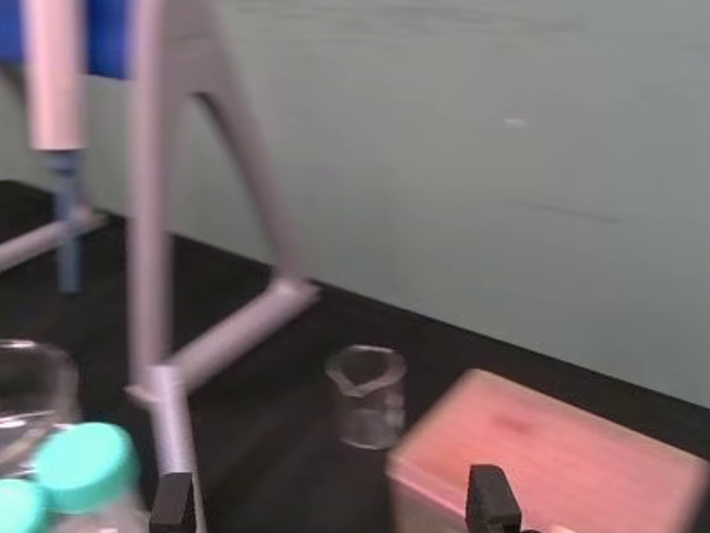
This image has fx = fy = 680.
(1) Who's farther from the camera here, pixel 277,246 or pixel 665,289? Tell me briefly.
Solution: As for pixel 277,246 and pixel 665,289, the farther away is pixel 665,289.
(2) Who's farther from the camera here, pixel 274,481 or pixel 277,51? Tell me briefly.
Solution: As for pixel 274,481 and pixel 277,51, the farther away is pixel 277,51.
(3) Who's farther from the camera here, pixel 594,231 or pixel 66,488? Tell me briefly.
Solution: As for pixel 594,231 and pixel 66,488, the farther away is pixel 594,231.
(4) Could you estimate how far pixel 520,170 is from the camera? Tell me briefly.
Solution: The depth of pixel 520,170 is 71.7 cm.
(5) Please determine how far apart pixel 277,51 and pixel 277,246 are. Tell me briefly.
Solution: Taking depth into account, pixel 277,51 and pixel 277,246 are 40.7 cm apart.
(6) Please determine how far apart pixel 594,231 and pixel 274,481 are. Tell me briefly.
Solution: The estimated distance from pixel 274,481 to pixel 594,231 is 44.9 cm.
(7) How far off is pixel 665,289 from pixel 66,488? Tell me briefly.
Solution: The Euclidean distance from pixel 66,488 to pixel 665,289 measures 61.0 cm.
